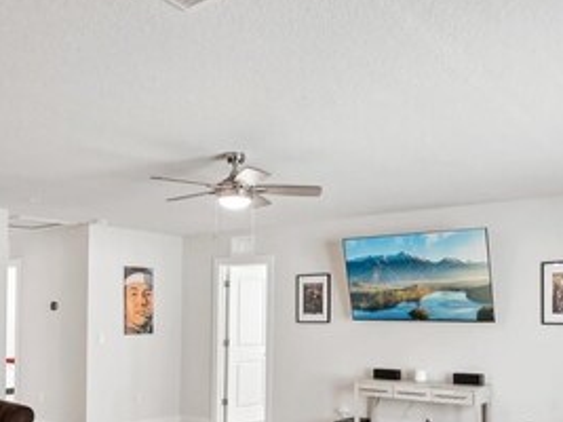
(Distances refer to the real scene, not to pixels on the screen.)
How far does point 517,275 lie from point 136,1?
421 centimetres

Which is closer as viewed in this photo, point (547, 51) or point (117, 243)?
point (547, 51)

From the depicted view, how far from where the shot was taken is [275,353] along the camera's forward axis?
6845mm

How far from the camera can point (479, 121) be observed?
342 cm

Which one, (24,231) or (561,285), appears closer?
(561,285)

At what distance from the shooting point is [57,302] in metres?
7.20

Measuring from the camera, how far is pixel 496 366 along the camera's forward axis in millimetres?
5360

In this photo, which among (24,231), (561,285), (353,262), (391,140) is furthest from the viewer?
(24,231)

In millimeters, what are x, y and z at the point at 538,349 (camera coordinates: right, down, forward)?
(2200, 1187, 5167)

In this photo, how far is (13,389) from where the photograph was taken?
26.8 feet

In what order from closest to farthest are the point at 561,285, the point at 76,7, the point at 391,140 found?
1. the point at 76,7
2. the point at 391,140
3. the point at 561,285

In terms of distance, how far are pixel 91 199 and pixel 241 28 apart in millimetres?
3586

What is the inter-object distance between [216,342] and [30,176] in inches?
130

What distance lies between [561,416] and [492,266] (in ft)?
4.56

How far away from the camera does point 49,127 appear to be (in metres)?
3.62

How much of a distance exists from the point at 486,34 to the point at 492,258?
344 cm

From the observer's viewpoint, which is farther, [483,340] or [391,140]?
[483,340]

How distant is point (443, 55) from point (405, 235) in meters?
3.32

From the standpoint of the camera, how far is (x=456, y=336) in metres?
5.64

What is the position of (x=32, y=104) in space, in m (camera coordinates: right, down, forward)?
(-1.23, -0.51, 3.26)

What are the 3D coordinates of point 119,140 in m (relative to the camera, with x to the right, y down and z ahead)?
(-0.95, -0.39, 3.82)

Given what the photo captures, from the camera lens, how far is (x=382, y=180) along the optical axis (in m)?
4.77

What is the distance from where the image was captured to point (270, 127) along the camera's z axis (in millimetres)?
3531
